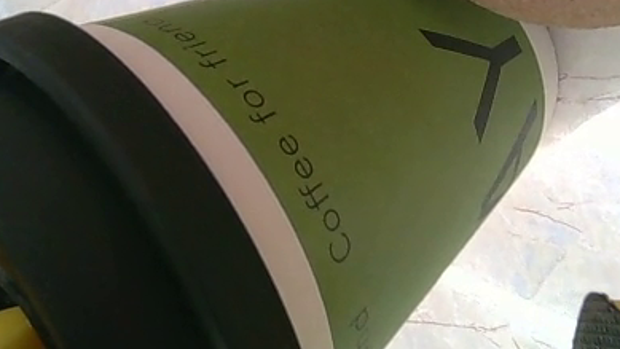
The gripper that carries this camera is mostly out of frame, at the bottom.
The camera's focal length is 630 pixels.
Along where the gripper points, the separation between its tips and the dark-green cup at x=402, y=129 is two centimetres.
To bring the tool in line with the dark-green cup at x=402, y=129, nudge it right.
